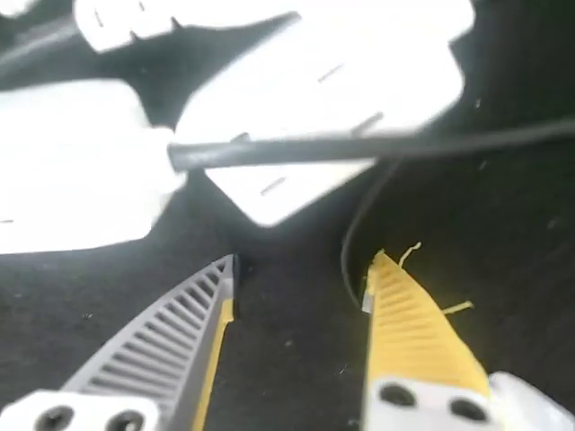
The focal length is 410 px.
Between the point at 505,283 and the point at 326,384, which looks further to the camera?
the point at 326,384

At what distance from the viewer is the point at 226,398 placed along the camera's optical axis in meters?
0.155

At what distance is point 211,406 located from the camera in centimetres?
15.8

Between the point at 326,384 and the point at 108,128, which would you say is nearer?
the point at 108,128

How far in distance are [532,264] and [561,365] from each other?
5.6 cm

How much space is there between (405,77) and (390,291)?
0.058 metres

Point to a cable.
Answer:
(359,148)

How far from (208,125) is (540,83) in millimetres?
74

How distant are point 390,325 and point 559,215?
0.190ft

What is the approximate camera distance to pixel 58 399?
0.234ft

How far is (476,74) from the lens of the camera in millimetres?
89

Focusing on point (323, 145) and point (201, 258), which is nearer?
point (323, 145)

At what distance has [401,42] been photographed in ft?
0.209

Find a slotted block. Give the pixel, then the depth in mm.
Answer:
(332, 90), 67 mm

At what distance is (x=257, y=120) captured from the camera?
0.069 m

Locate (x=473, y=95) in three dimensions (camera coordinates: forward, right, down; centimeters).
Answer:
(9.2, 4.4, -2.5)

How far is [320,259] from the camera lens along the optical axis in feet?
0.385

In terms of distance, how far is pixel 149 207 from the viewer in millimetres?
75

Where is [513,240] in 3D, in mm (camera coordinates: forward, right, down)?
(114, 66, 9)
